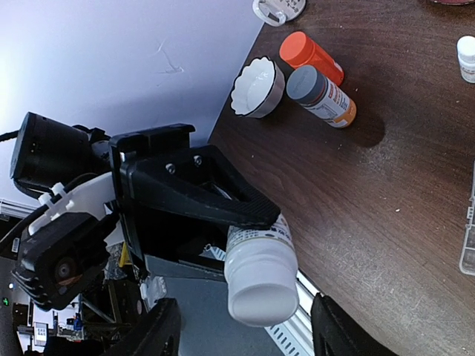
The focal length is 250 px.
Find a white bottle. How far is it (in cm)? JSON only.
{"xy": [261, 266], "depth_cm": 9.3}
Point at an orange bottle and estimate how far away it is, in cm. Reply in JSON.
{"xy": [300, 51], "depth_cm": 31.4}
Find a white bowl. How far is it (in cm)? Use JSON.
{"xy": [251, 98], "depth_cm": 53.6}
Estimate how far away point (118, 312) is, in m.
3.060
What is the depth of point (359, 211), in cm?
31.3
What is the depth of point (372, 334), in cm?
24.9
